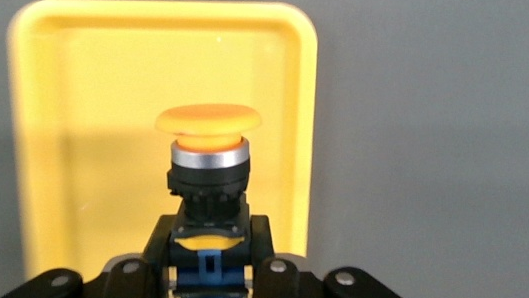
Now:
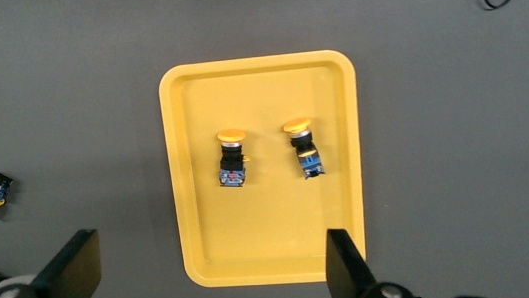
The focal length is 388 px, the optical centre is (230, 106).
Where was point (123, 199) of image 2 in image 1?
out of view
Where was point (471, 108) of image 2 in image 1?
[468, 117]
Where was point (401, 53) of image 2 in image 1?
[385, 27]
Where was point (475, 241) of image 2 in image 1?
out of view
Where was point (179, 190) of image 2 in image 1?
[34, 194]
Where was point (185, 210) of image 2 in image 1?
[42, 225]
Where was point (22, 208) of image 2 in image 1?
out of view
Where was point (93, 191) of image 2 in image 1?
out of view
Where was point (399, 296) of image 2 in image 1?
on the gripper
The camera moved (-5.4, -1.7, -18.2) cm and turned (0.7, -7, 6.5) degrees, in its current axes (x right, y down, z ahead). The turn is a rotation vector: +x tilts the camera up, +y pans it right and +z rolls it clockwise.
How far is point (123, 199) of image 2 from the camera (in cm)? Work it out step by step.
Match in image 1: out of view, so can't triangulate
Depth ≈ 60.1 cm
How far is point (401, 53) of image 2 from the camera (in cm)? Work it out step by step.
Match in image 1: (385, 27)
Lens distortion: small
Corrected for the turn = (385, 27) rotated by (-0.7, 7, -6.5) degrees = (432, 7)
Parallax in y = 7 - 53 = -46 px
Pixels from centre = 7 - 106 = -99 px
Depth = (focal length · move down - pixels from centre · move ahead) / parallax = (388 · (-1.7) - (-99) · (-18.2)) / (-46) = (-659.6 - 1801.8) / (-46) = -2461.4 / (-46) = 53.5 cm
